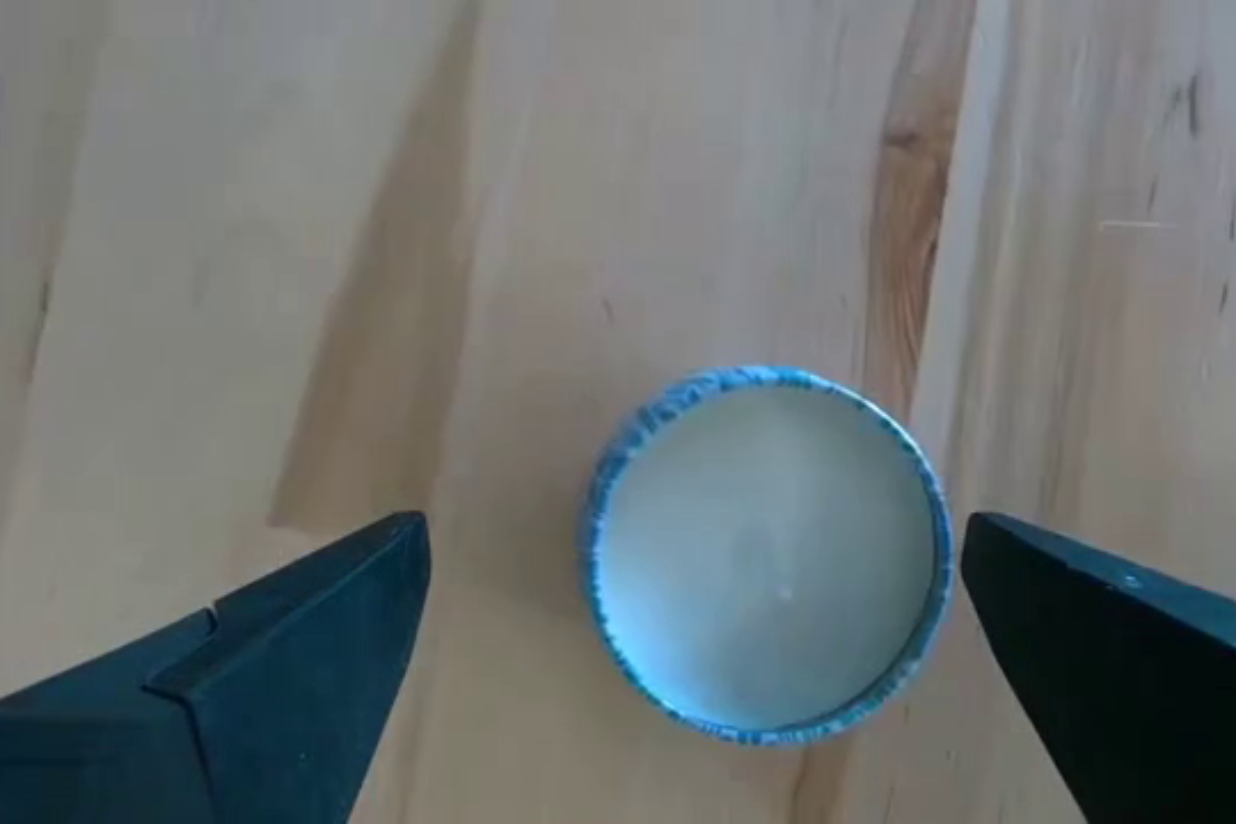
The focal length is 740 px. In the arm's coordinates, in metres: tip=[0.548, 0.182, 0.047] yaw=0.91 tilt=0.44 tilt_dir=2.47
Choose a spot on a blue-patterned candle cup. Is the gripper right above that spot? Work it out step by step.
Blue-patterned candle cup: at (767, 557)
Where the gripper would land: (708, 534)
Gap right in the image ≈ 0.009 m
Gap up in the image ≈ -0.004 m
Image right, in the arm's axes = (cos(yaw), sin(yaw)) = (cos(0.91), sin(0.91)) = (0.614, 0.790)
Image up, in the arm's axes = (-sin(yaw), cos(yaw)) = (-0.790, 0.614)
Move = gap right × image right + gap up × image up = 0.009 × (0.614, 0.790) + (-0.004) × (-0.790, 0.614) = (0.009, 0.005) m
Goal = tip + move = (0.548, 0.182) + (0.009, 0.005) = (0.557, 0.187) m
Distance to move = √(0.009² + 0.005²) = 0.010 m
Lined up (within 0.02 m)? 0.010 < 0.02, so yes
